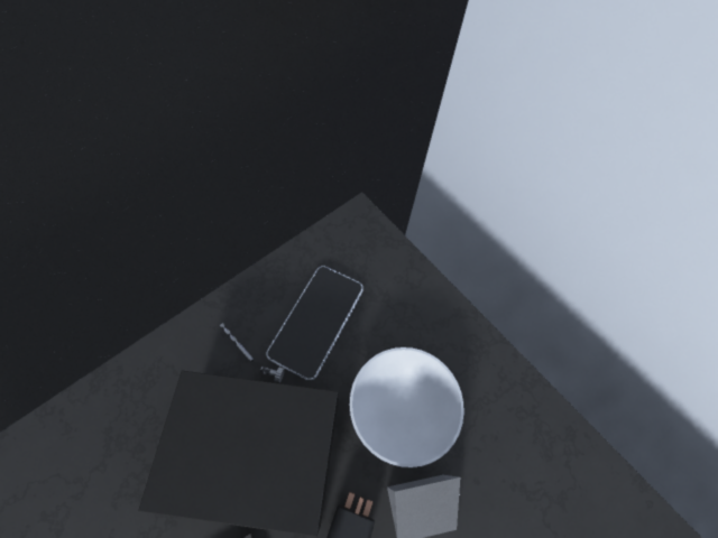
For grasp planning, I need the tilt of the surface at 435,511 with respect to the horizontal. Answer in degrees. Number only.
55

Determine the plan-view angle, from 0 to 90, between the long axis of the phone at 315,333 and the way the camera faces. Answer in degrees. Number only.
23

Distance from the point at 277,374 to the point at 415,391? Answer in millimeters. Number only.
178

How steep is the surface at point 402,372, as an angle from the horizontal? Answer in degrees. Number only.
37

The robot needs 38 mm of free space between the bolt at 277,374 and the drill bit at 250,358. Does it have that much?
no

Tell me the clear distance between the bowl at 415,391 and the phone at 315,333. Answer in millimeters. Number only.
58

